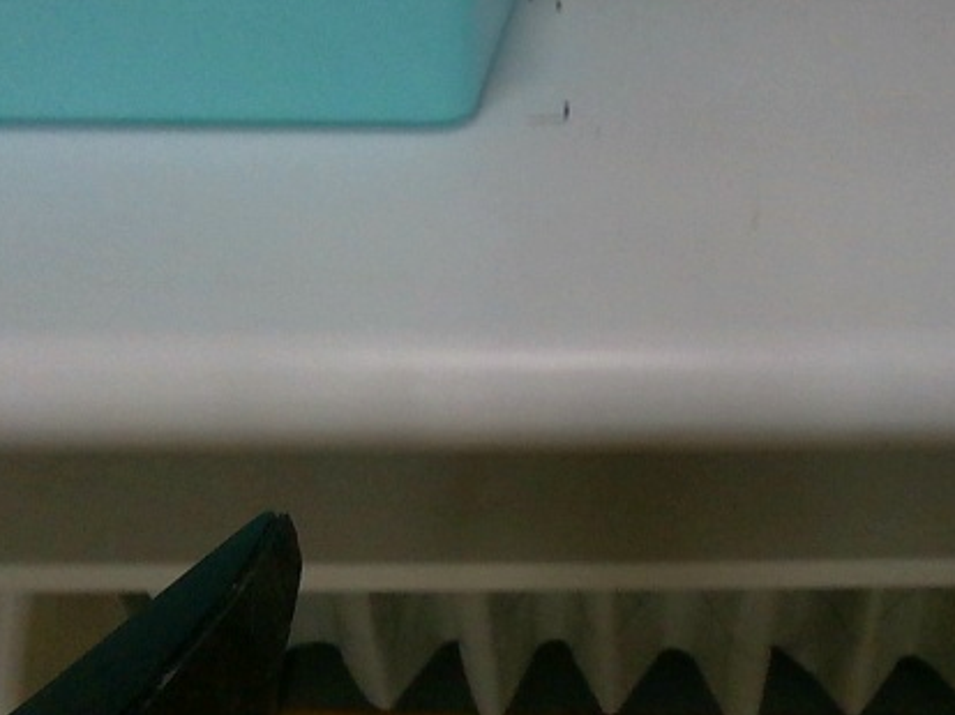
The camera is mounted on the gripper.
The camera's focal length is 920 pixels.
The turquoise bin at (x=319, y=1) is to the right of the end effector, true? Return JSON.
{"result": false}
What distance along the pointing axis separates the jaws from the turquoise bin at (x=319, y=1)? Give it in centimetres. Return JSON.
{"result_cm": 22.6}
